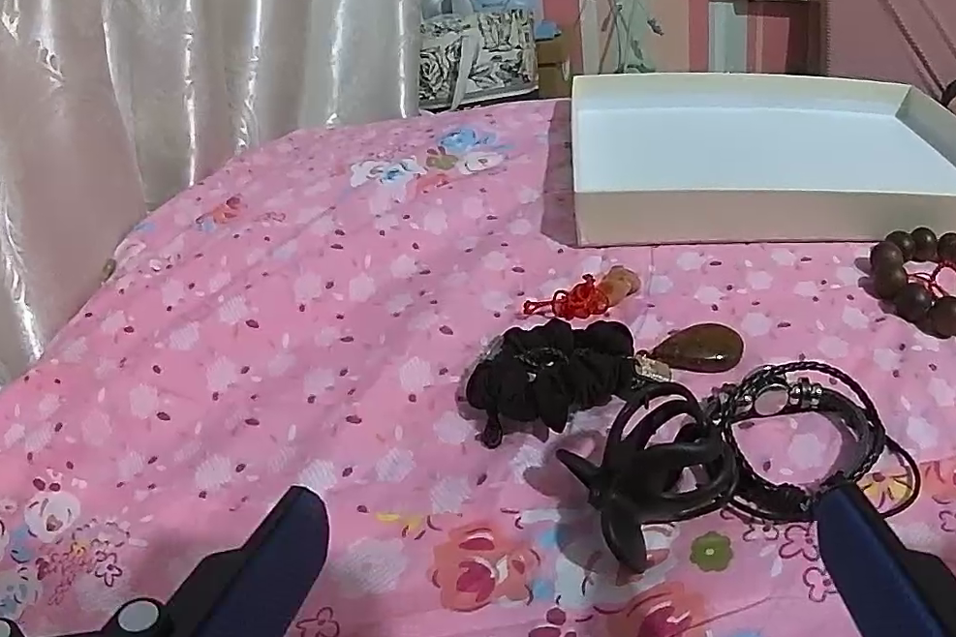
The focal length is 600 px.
**Question:** To grasp the black scrunchie seen at <556, 372>, what opening width is needed?
**Answer:** roughly 6.8 cm

**Question:** Which of these two is further from the camera: the brown teardrop pendant seen at <701, 349>, the pink flowered bedspread seen at <396, 309>?
**Answer:** the pink flowered bedspread

**Question:** Of the white shallow box seen at <813, 212> and the black scrunchie seen at <556, 372>, which lies nearer to the camera?
**Answer:** the black scrunchie

